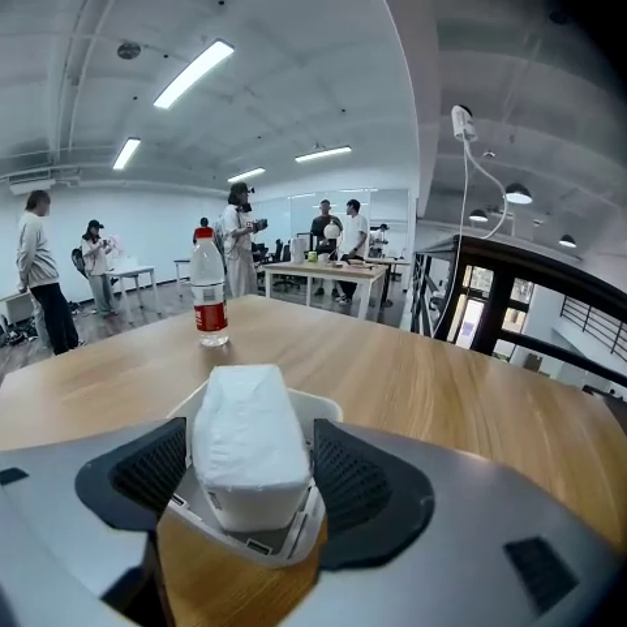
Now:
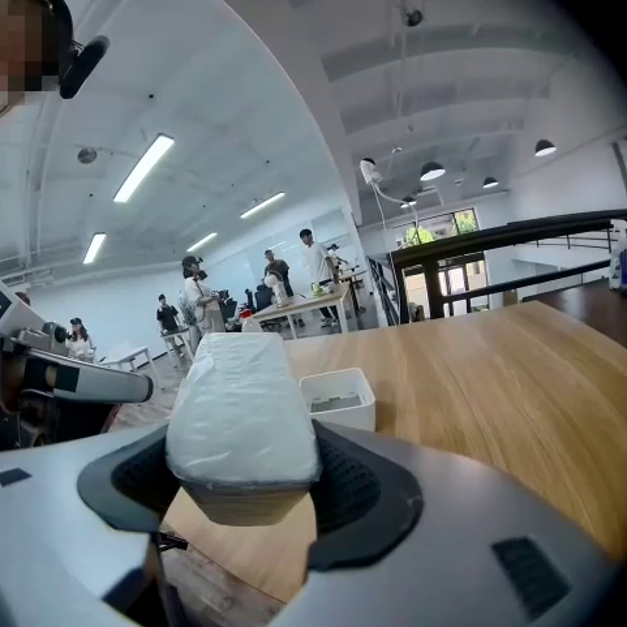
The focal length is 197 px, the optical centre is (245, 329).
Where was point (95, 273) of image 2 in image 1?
[125, 181]
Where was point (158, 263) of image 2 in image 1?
[194, 186]
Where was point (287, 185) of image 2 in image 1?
[356, 143]
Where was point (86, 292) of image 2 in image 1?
[112, 199]
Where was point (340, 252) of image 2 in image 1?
[389, 235]
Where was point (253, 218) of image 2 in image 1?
[308, 166]
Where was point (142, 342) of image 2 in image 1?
[156, 261]
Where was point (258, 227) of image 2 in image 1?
[311, 178]
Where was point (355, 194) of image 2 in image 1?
[427, 182]
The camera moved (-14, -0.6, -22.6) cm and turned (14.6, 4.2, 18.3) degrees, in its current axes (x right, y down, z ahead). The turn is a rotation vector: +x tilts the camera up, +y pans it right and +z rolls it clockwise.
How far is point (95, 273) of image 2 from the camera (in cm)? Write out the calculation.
Match in image 1: (125, 181)
Lens distortion: too large to triangulate
Estimated depth ≈ 427.6 cm
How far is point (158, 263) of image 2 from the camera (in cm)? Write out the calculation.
Match in image 1: (194, 186)
Lens distortion: too large to triangulate
Estimated depth ≈ 551.7 cm
